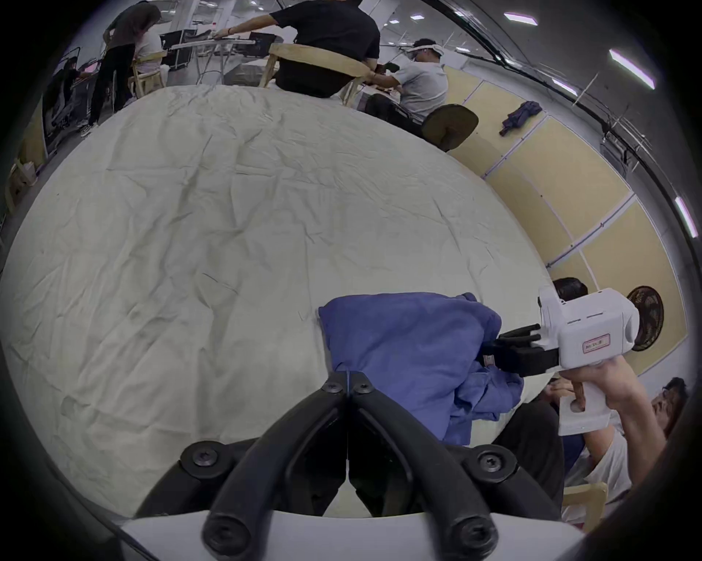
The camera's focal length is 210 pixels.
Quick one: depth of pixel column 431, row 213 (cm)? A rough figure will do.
43cm.
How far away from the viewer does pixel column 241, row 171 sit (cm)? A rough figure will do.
26cm.
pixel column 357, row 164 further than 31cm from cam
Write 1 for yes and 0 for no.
1
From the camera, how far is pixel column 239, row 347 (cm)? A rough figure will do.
16cm.
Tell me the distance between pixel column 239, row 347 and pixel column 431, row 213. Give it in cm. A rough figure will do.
44cm.
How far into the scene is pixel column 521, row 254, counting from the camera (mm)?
654mm.
